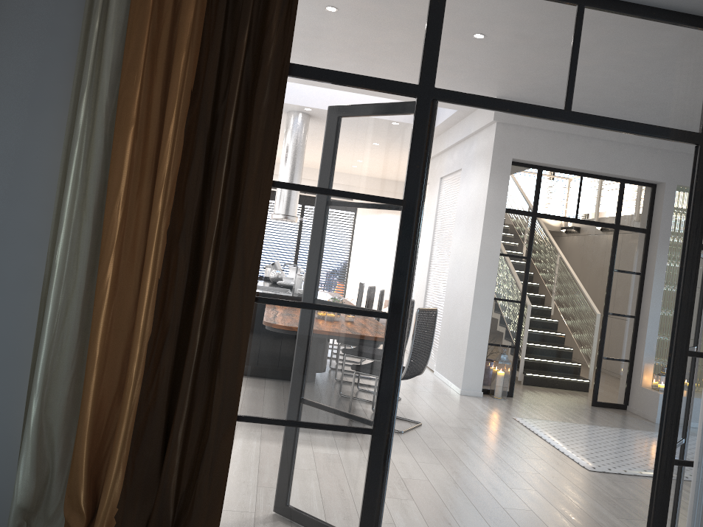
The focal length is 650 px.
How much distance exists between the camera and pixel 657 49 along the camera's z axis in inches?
121

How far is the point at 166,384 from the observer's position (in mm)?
2500

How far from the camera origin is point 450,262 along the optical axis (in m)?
8.43

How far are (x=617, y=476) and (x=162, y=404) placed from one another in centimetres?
372

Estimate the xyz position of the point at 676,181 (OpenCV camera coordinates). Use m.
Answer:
(3.77, -0.95, 7.54)

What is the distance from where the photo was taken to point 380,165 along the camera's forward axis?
2925mm

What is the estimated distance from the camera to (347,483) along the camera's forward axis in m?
2.94

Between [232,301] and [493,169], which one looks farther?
[493,169]

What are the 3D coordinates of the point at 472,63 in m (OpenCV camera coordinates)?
(0.55, -0.92, 2.96)

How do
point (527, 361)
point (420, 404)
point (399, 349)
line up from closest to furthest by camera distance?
1. point (399, 349)
2. point (420, 404)
3. point (527, 361)

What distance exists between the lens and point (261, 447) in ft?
9.48

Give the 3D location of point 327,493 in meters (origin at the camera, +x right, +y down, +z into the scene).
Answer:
(-0.10, 1.02, 2.93)

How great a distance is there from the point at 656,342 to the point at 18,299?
6.99m

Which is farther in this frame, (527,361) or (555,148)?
(527,361)

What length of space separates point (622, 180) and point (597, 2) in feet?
16.7

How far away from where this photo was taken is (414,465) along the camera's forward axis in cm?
446

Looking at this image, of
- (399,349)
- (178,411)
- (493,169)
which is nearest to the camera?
(178,411)

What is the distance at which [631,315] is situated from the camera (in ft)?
25.3

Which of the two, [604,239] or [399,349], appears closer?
[399,349]

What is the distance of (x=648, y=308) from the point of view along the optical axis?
7.57m

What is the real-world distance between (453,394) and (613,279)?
2.37 m

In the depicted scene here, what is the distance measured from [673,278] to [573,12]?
18.3ft

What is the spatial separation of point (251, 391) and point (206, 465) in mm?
487
